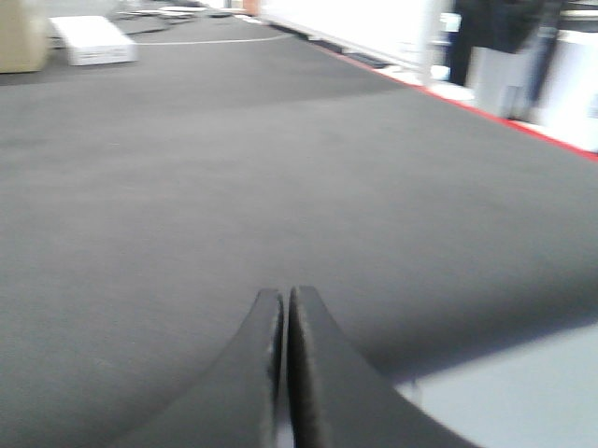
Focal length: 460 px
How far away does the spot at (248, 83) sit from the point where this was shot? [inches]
41.2 in
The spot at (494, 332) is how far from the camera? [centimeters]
39.8 cm
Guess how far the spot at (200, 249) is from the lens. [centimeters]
44.9 cm
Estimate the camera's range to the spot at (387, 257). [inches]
17.5 in
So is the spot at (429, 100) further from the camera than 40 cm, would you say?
yes
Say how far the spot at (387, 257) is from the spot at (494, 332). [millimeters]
110 mm
